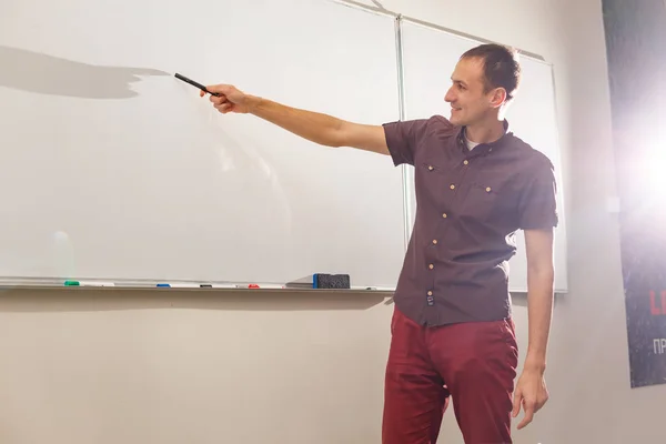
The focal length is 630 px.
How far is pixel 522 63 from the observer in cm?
272

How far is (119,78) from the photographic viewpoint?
1.75 meters

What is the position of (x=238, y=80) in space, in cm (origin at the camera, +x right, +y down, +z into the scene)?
(-29, -44, 195)

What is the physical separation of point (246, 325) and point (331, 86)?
0.85m

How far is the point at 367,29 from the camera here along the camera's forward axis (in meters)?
2.26

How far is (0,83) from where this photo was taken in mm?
1582

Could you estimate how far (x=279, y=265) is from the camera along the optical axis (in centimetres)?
195

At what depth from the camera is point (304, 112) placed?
1606mm

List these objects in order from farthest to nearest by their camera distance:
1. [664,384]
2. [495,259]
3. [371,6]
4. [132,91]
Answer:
1. [664,384]
2. [371,6]
3. [132,91]
4. [495,259]

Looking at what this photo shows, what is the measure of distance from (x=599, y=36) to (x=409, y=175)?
4.96 ft

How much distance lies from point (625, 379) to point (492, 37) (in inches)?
64.4

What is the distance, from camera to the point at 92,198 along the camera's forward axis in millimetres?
1672

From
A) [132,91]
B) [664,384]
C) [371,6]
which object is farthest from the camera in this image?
[664,384]

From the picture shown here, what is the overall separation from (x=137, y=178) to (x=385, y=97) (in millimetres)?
966

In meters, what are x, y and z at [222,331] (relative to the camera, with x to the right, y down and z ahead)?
(-0.32, 0.32, 1.85)

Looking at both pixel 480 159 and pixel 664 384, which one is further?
pixel 664 384

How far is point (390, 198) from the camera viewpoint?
7.35 ft

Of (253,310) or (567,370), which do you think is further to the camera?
(567,370)

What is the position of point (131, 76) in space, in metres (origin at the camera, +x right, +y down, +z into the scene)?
(-0.57, -0.41, 1.77)

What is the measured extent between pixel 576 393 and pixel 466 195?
1587 millimetres

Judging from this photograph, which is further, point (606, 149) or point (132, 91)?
point (606, 149)

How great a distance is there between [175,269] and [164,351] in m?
0.23

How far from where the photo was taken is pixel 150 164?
1.77 m
